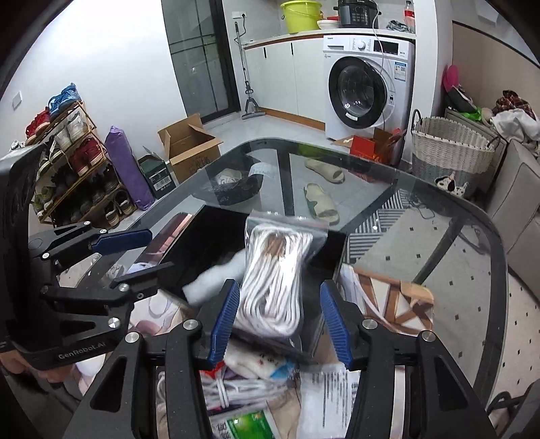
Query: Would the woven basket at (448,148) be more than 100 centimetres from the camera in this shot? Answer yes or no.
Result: No
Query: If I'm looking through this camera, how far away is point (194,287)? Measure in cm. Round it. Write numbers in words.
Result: Twenty-one centimetres
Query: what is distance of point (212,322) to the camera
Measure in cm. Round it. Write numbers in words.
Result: Eight centimetres
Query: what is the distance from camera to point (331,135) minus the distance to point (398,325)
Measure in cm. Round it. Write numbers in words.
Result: One hundred twenty-one centimetres
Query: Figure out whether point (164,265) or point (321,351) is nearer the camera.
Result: Point (164,265)
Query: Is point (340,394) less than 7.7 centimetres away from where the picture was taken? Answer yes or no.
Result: No
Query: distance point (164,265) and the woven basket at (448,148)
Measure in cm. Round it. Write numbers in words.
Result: One hundred centimetres
